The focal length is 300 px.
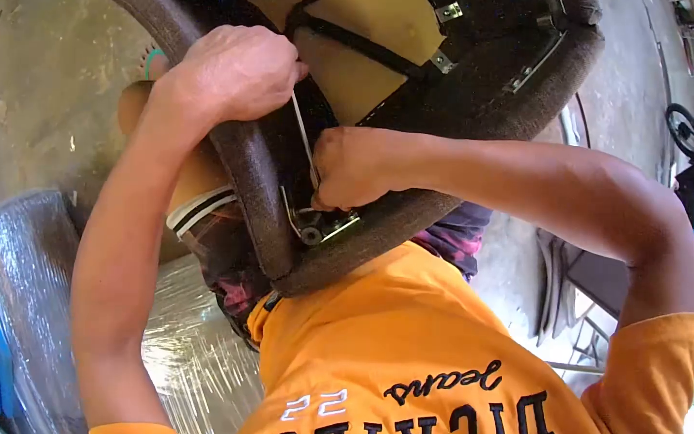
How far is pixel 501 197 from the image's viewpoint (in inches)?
7.25

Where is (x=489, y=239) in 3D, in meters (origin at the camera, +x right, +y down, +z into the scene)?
(0.571, 0.099, 1.094)

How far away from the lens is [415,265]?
0.34 m

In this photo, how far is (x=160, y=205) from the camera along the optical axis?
0.17 m

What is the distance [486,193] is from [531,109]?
0.10 meters

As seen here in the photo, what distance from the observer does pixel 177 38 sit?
7.56 inches

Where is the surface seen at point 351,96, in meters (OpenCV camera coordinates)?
(0.011, -0.240, 0.562)

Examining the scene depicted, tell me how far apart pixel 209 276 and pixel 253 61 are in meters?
0.31

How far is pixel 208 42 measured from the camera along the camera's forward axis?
17.8 cm

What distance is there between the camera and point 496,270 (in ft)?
3.75

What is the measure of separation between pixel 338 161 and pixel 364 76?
38.8cm

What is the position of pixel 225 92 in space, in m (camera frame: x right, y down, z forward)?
(-0.077, -0.079, 0.167)

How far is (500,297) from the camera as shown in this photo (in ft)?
3.97

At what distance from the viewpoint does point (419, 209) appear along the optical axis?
257 mm

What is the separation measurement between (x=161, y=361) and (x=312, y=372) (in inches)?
15.76

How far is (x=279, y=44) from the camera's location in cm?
20.1
